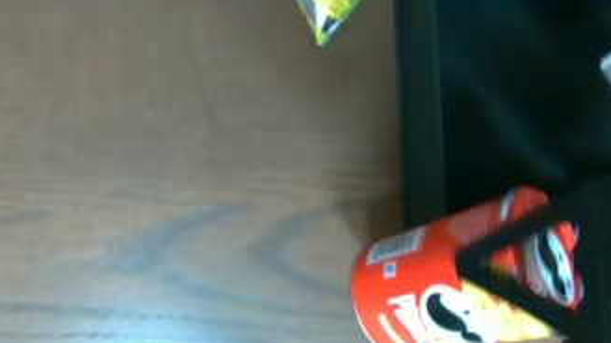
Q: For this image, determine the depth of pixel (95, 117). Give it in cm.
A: 42.8 cm
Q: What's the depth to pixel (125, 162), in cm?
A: 42.6 cm
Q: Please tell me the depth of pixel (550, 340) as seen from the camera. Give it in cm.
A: 43.8 cm
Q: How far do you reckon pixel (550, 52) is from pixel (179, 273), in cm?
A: 31.6 cm
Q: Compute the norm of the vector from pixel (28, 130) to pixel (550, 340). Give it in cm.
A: 40.0 cm
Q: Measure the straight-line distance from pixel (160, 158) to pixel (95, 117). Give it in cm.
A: 5.6 cm
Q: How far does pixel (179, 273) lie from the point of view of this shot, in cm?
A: 42.2 cm
